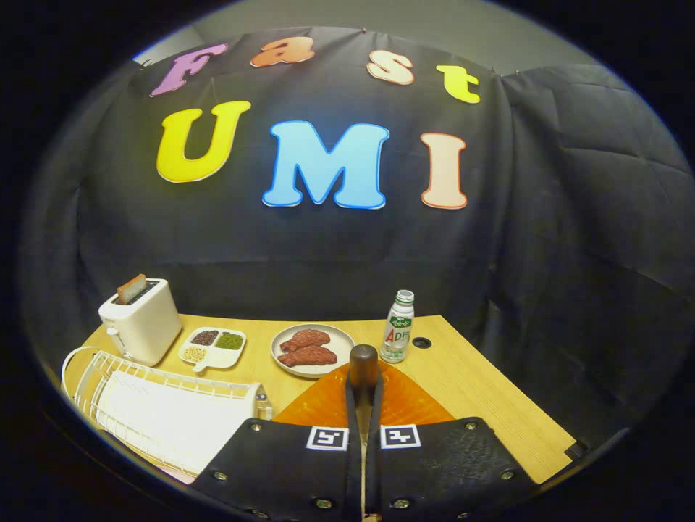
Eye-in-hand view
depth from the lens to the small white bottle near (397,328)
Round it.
18 inches.
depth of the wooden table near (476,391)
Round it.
15 inches.
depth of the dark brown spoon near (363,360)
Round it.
4 inches.
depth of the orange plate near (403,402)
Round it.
3 inches.
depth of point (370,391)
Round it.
4 inches.
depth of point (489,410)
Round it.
12 inches.
